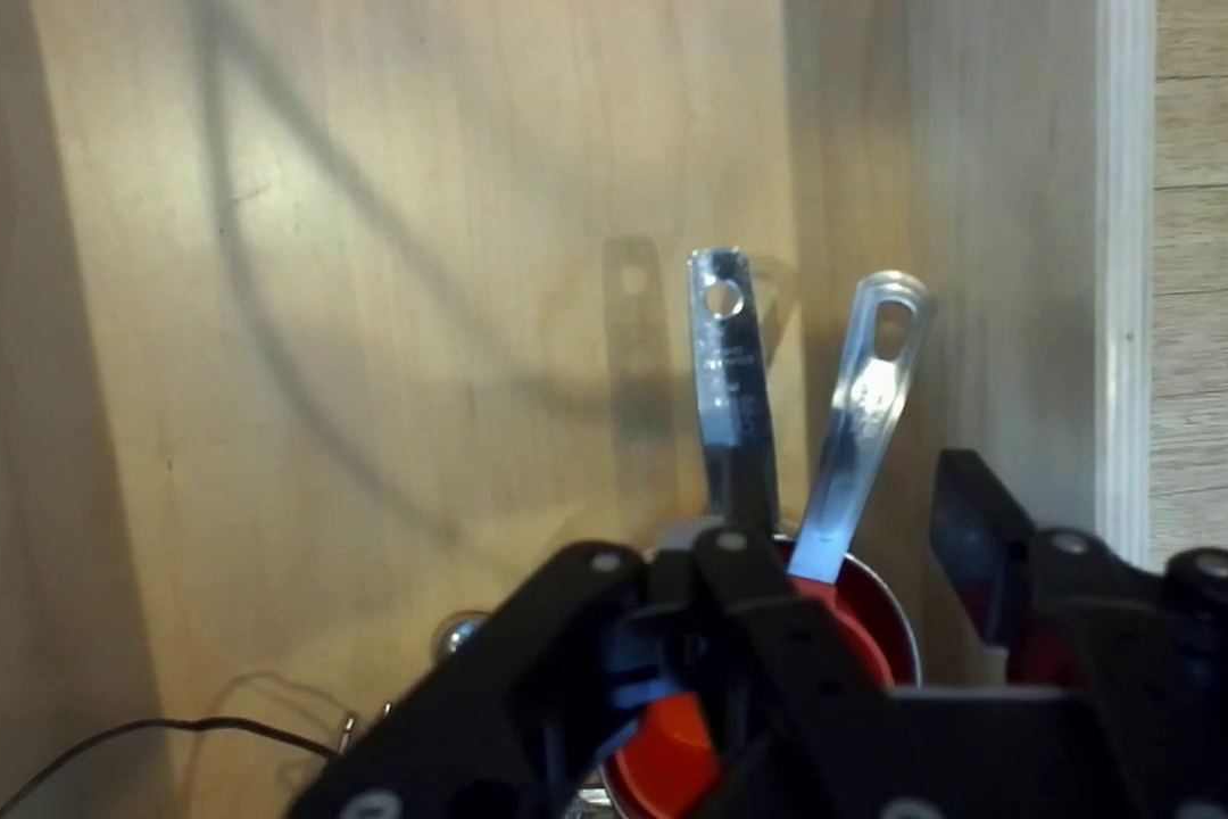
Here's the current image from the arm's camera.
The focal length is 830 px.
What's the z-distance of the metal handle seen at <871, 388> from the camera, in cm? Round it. approx. 20 cm
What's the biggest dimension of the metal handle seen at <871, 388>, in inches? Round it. approx. 3 in
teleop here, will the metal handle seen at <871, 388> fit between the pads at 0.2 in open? nope
